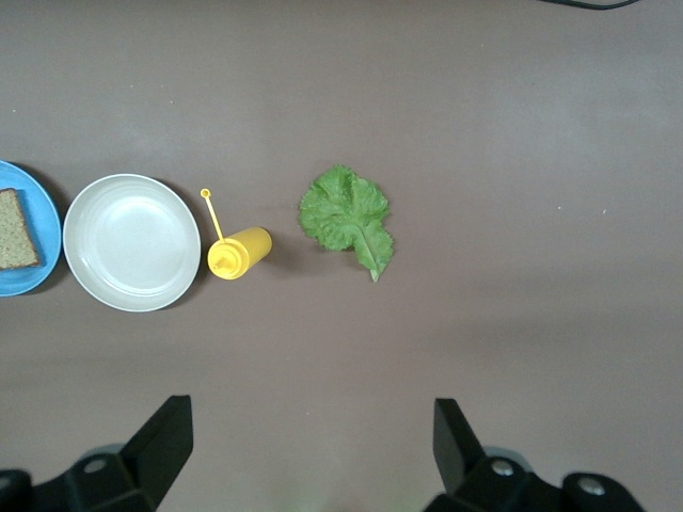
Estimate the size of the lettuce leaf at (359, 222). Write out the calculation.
Physical size ≈ 14.0 cm
Edge pixels: (309, 188), (392, 244)
Apparent size = √((392 − 309)² + (244 − 188)²) = 100 px
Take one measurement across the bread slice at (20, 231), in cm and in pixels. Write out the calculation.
Physical size ≈ 9.2 cm
Edge pixels: (20, 203), (20, 267)
Apparent size = 267 − 203 = 64 px
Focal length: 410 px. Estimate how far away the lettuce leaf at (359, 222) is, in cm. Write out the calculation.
Distance = focal length × physical size ÷ apparent size = 410 × 14.0 ÷ 100 = 57.4 cm
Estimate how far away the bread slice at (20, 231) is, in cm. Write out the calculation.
Distance = focal length × physical size ÷ apparent size = 410 × 9.2 ÷ 64 = 58.9 cm
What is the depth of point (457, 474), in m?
0.117
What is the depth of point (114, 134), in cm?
58.1
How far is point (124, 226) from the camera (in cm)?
59.8
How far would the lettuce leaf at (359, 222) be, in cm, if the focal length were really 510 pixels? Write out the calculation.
Distance = focal length × physical size ÷ apparent size = 510 × 14.0 ÷ 100 = 71.4 cm
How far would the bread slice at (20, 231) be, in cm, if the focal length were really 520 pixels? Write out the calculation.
Distance = focal length × physical size ÷ apparent size = 520 × 9.2 ÷ 64 = 74.8 cm
